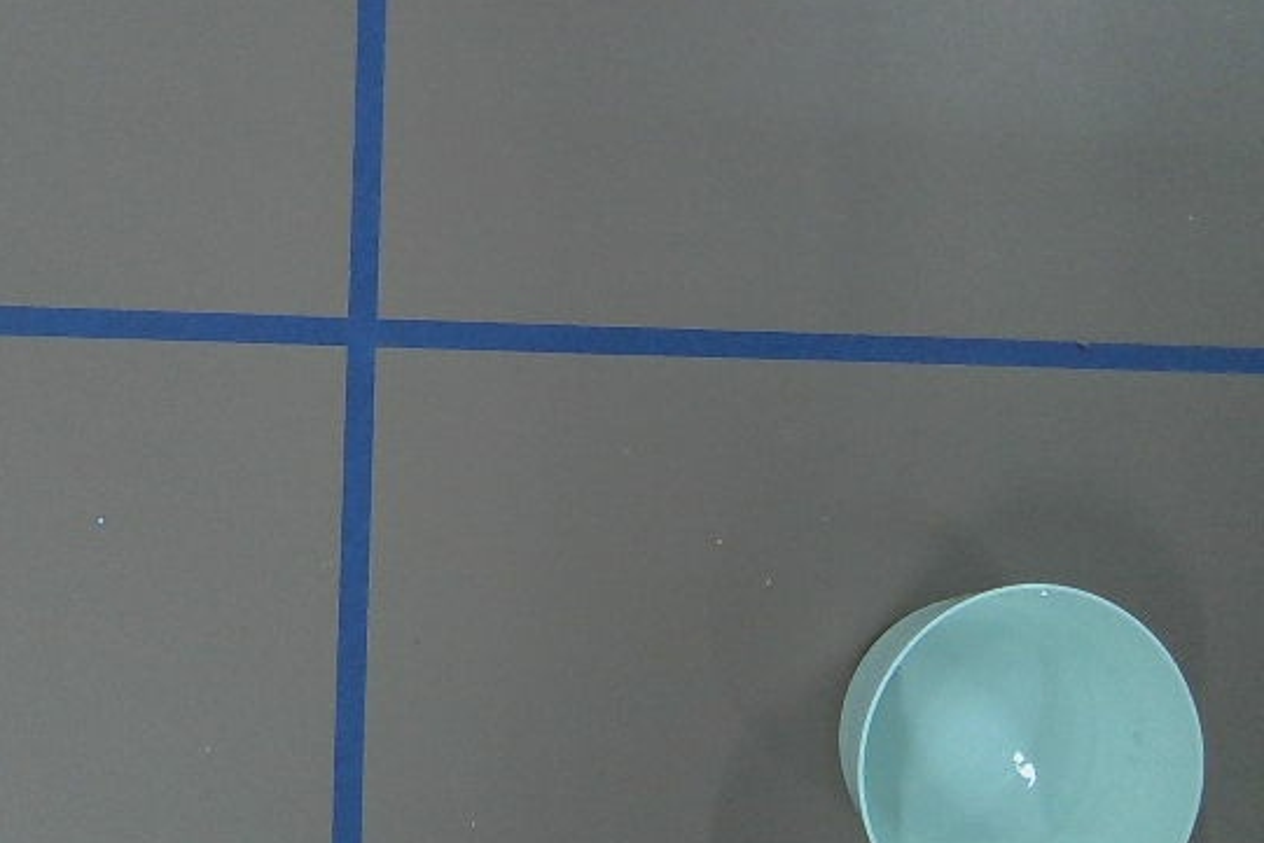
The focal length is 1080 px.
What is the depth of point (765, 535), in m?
0.394
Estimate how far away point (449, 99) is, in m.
0.385
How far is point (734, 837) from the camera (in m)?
0.391
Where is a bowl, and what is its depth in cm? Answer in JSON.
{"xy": [1022, 729], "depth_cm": 40.0}
